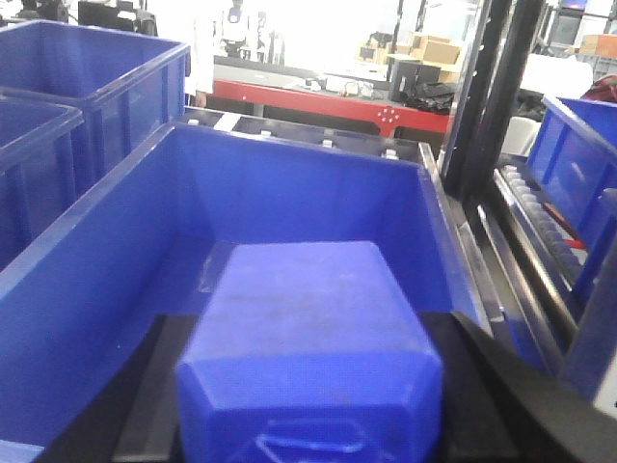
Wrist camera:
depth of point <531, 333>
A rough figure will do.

About 665 millimetres

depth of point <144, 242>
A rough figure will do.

About 580 millimetres

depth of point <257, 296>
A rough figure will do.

About 92 millimetres

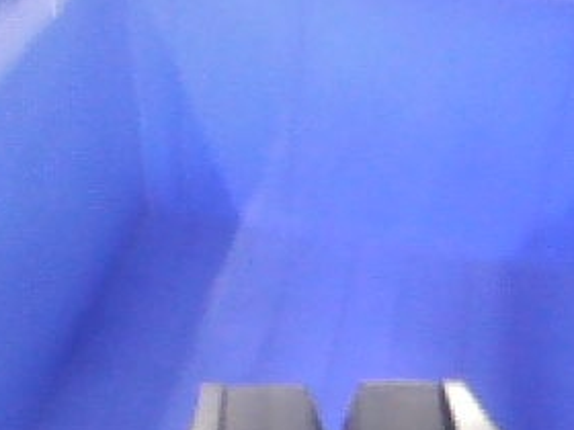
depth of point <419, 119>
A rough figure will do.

About 523 millimetres

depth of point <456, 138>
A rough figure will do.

About 525 millimetres

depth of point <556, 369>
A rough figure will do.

About 507 millimetres

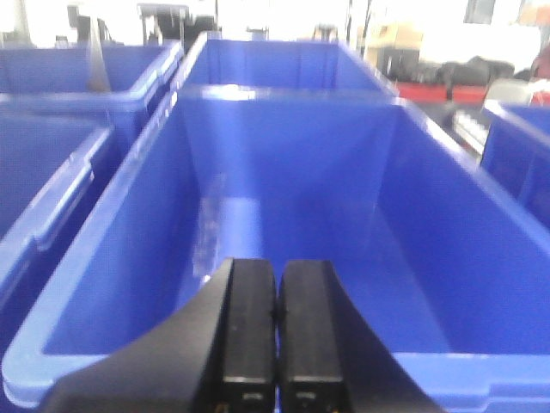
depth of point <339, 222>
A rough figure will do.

About 629 millimetres

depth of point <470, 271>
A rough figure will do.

About 406 millimetres

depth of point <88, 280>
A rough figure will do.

About 273 millimetres

